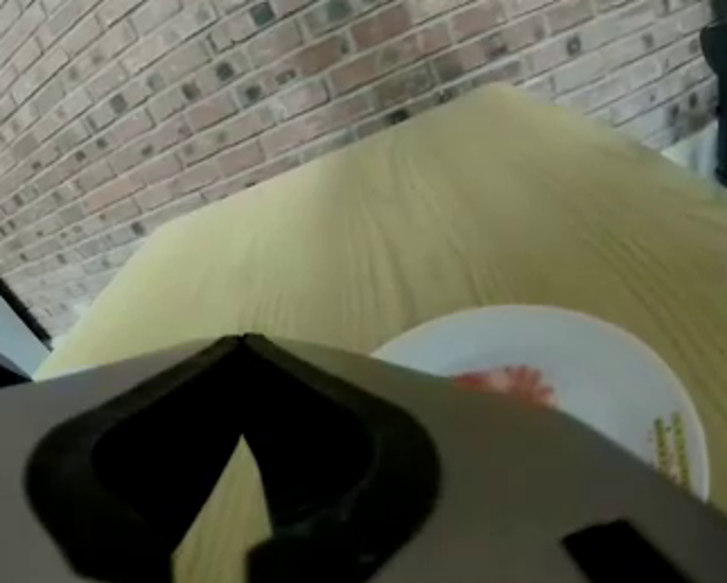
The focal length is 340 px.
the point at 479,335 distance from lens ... 18.2 cm
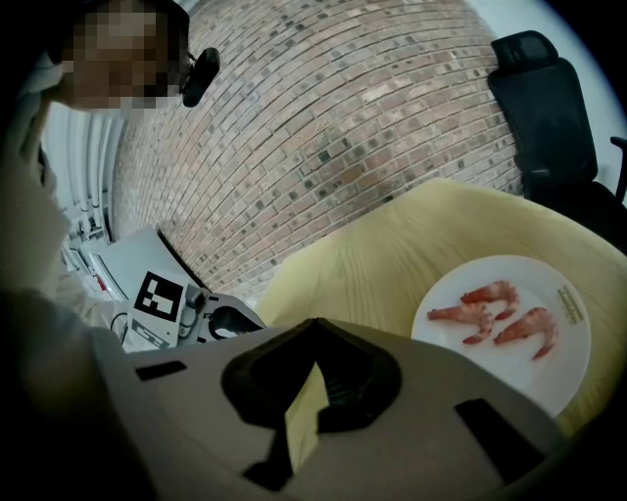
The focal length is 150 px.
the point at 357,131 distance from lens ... 48.8 cm
